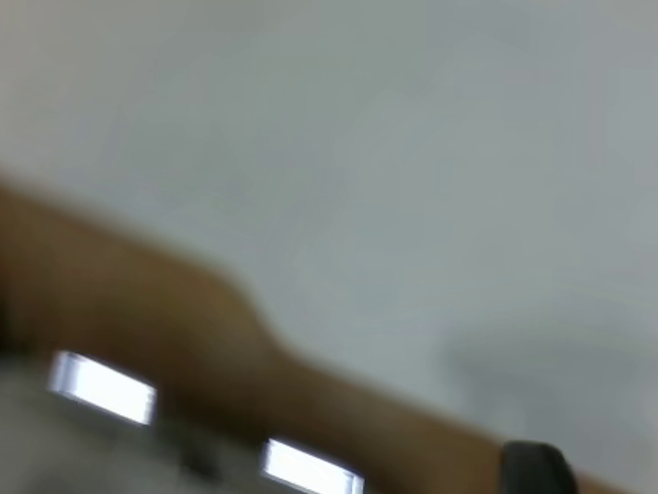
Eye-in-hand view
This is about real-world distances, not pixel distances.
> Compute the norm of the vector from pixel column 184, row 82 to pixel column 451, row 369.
8.3 inches
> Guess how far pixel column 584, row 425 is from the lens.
19.1 inches
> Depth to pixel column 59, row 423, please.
18.5 inches
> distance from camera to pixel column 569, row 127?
19.5 inches
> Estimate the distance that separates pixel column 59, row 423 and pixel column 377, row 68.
9.7 inches
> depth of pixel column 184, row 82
20.2 inches
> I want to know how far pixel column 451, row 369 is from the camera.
19.4 inches
